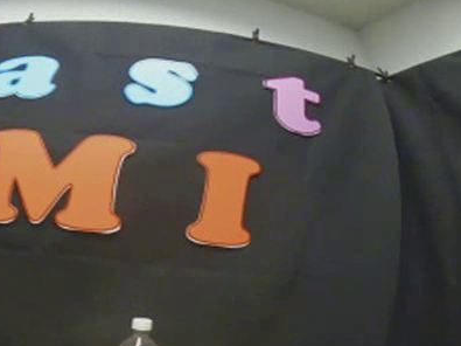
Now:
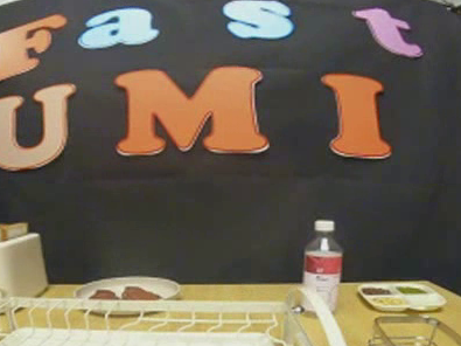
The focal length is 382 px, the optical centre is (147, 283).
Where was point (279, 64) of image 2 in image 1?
[159, 137]
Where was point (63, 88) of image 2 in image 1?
out of view
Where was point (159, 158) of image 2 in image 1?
[8, 228]
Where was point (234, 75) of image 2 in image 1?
[107, 145]
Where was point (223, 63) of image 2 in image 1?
[102, 131]
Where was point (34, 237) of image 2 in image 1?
out of view
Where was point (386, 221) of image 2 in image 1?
[229, 313]
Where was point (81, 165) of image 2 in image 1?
out of view
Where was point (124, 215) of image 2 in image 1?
out of view
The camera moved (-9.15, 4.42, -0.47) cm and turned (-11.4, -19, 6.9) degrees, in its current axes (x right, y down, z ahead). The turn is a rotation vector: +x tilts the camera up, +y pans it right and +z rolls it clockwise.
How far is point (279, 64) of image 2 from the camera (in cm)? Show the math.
Same point in image 1: (159, 137)
Lens distortion: too large to triangulate
Depth ~ 69.7 cm
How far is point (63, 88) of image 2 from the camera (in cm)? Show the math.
Same point in image 1: out of view, so can't triangulate
Depth ~ 82.3 cm
